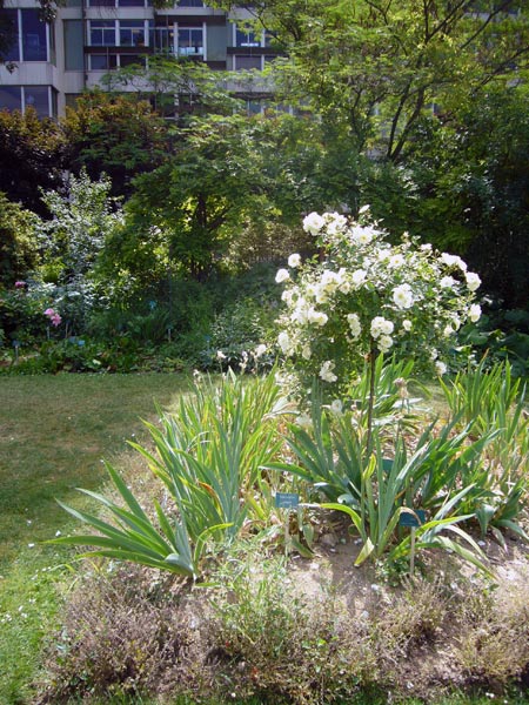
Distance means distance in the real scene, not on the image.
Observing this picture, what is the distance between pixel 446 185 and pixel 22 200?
36.7ft

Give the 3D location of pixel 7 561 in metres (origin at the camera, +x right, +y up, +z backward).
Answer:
(-1.27, -1.03, -3.14)

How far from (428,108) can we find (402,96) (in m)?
1.04

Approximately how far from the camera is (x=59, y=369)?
23.6ft

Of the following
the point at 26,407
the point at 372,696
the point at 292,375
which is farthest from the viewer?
the point at 26,407

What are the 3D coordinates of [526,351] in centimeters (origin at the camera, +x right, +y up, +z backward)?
(295, 1, -717)

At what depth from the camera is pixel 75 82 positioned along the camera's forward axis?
22.4 metres

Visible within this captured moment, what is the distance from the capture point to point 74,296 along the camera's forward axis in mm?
8203

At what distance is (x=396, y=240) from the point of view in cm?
880

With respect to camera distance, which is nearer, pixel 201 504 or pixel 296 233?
pixel 201 504

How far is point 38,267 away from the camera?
973cm

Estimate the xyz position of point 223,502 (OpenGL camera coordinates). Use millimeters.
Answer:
(-189, -699, -2963)

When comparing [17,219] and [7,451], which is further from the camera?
[17,219]

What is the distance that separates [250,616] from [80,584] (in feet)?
2.70

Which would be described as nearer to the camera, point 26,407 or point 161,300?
point 26,407

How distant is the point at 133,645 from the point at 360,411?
2.14 metres

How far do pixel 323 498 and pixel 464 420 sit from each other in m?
1.39

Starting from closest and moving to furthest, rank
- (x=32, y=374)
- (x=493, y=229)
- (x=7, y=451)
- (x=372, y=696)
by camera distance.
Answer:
(x=372, y=696), (x=7, y=451), (x=32, y=374), (x=493, y=229)

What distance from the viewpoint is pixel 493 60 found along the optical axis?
31.9ft

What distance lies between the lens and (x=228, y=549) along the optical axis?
2688mm

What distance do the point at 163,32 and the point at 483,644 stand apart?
81.5 ft

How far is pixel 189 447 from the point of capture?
11.2 feet

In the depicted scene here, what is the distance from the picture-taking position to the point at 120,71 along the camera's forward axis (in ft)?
30.7
